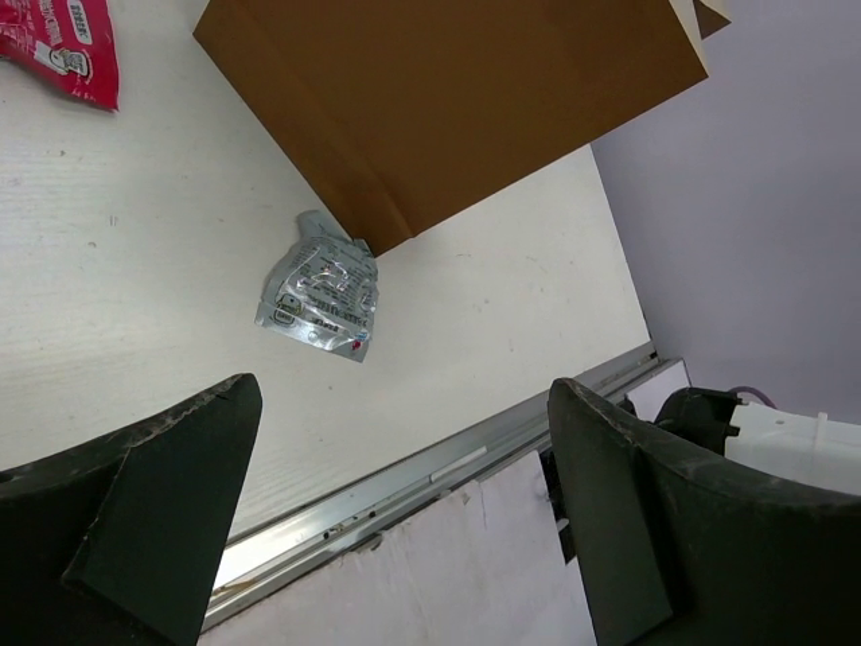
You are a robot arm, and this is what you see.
Please report the distance between the lens and the red packet near (61, 39). Roughly is fine. Don't use digits. Answer: Three hundred millimetres.
Determine whether the silvery packet near (318, 302) is within 100 millimetres of the end-effector fingertips. Answer yes or no. Answer: No.
The red packet near (61, 39) on the left side of the tool? Answer yes or no. Answer: Yes.
